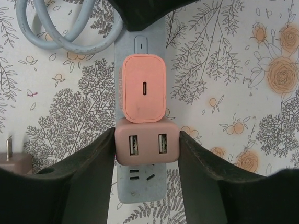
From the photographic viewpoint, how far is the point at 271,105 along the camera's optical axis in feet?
0.751

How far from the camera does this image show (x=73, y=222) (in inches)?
2.79

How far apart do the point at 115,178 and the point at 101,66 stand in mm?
110

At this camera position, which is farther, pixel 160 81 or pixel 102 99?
pixel 102 99

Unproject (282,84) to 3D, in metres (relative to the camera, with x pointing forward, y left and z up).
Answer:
(0.229, -0.150, 0.031)

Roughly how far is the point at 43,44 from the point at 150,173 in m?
0.144

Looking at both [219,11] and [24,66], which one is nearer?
[24,66]

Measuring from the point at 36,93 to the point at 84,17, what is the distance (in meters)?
0.083

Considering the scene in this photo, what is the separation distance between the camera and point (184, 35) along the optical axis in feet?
0.671

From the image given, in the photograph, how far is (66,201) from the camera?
60mm

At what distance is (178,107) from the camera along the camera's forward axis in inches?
8.27

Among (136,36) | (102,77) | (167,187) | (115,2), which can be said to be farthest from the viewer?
(167,187)

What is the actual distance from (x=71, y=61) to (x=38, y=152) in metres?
0.089

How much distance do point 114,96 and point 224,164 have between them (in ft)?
0.443

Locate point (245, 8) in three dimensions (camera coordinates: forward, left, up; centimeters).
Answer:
(21.3, -10.1, 11.0)

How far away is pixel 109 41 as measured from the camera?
0.160 metres

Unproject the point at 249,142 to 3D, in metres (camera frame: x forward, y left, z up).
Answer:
(0.228, -0.111, -0.034)

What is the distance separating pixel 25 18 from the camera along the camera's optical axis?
0.169 m

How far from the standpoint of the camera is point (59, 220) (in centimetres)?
6.1

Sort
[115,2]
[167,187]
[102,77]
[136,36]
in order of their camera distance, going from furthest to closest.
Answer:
1. [167,187]
2. [102,77]
3. [136,36]
4. [115,2]

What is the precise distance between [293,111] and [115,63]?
0.208 metres

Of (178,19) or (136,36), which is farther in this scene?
(178,19)

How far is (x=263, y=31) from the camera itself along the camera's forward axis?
21.9 centimetres
